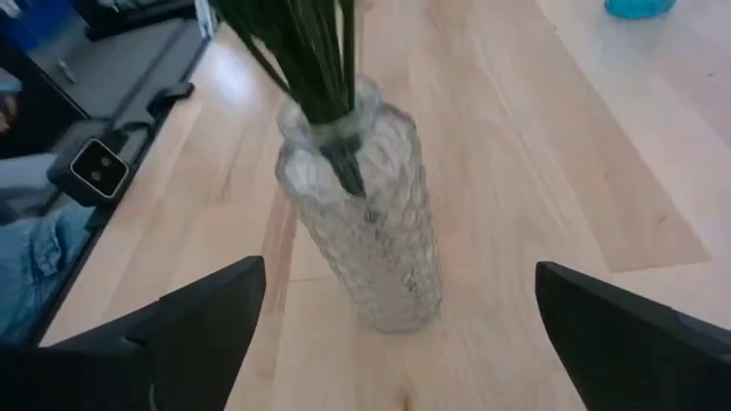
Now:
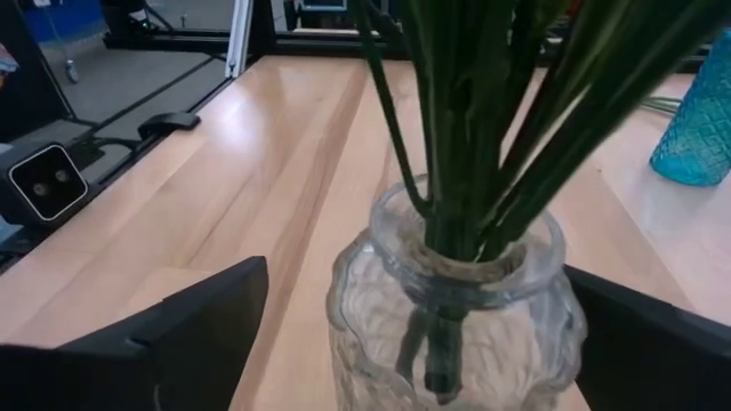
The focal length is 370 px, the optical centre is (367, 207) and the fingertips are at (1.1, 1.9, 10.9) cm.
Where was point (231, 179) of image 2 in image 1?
[233, 129]
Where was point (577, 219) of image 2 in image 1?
[531, 82]
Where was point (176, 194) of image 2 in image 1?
[194, 153]
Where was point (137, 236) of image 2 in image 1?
[177, 192]
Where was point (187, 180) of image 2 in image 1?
[199, 140]
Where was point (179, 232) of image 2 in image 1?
[206, 180]
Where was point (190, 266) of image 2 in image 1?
[222, 202]
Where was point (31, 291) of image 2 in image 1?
[115, 256]
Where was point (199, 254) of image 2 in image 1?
[226, 191]
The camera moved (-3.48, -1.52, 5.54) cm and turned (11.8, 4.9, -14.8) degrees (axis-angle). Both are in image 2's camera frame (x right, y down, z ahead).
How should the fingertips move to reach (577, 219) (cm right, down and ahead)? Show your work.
Same point in image 1: (531, 82)
Lens distortion: small
With the camera's turn undone = (531, 82) rotated by (-11.8, -4.9, 14.8) degrees = (505, 203)
Shift in x = 505 - 577 = -72 px
Pixels from centre = 505 - 367 = 138 px
Depth = (focal length × move right - pixels from centre × move ahead) / shift = (370 × (-3.48) - 138 × 5.54) / (-72) = (-1287.6 - 764.52) / (-72) = -2052.12 / (-72) = 28.5 cm
Right of the camera = (x - centre x) × depth / focal length = (577 - 367) × 28.5 / 370 = 16.2 cm
Down from the camera = (y - centre y) × depth / focal length = (219 - 207) × 28.5 / 370 = 0.9 cm
Offset = (right, down, depth) - fingertips = (16.2, 0.9, 28.5) - (1.1, 1.9, 10.9) = (15.1, -1.0, 17.6) cm
If I closed now, would that point be between the fingertips? no
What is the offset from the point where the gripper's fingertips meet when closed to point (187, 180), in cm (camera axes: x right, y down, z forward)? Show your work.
Same point in image 1: (199, 140)
Lens distortion: small, but the point shifts too little to triangulate reliably
Depth by eye ≈ 31.6 cm
Right of the camera = (x - centre x) × depth / focal length = (187 - 367) × 31.6 / 370 = -15.4 cm
Down from the camera = (y - centre y) × depth / focal length = (180 - 207) × 31.6 / 370 = -2.3 cm
Offset = (right, down, depth) - fingertips = (-15.4, -2.3, 31.6) - (1.1, 1.9, 10.9) = (-16.5, -4.2, 20.7) cm
If I closed now, would that point be between the fingertips? no
